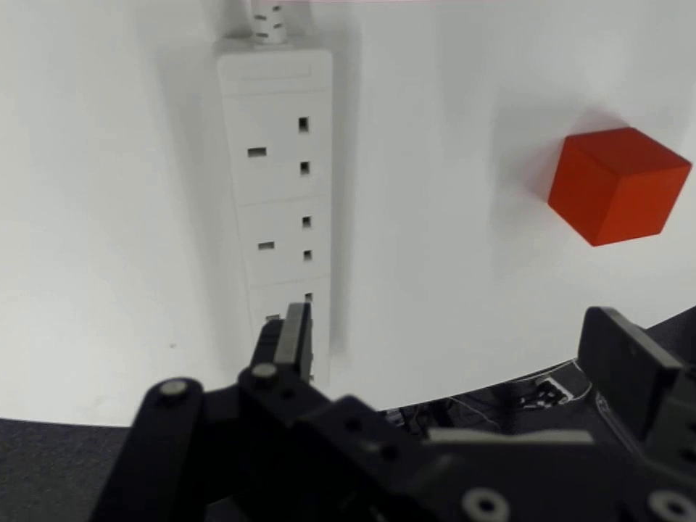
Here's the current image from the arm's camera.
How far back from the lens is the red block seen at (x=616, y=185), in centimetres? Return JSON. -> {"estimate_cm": 27.2}
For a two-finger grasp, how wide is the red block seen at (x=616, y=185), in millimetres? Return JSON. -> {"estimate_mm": 76}
